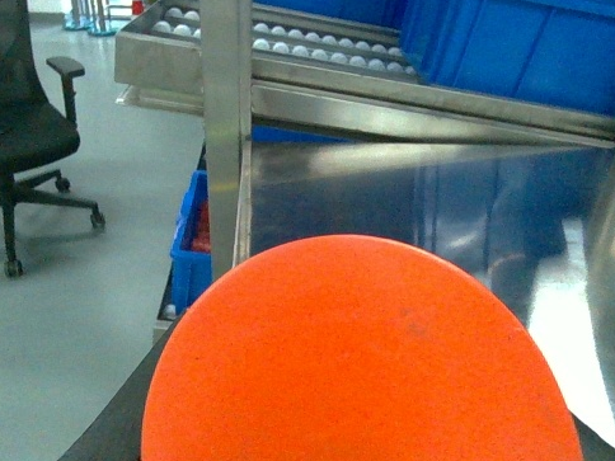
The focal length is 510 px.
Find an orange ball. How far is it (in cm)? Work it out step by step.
Location: (346, 371)
Opposite edges: (156, 371), (550, 371)
Size in pixels = 550 - 156 = 394 px
True size ~ 5.2 cm
Depth = focal length * true size / size in pixels = 510 * 5.2 / 394 = 6.7 cm
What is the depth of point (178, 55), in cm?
70.9
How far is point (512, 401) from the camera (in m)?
0.063
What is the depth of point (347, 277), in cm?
6.9
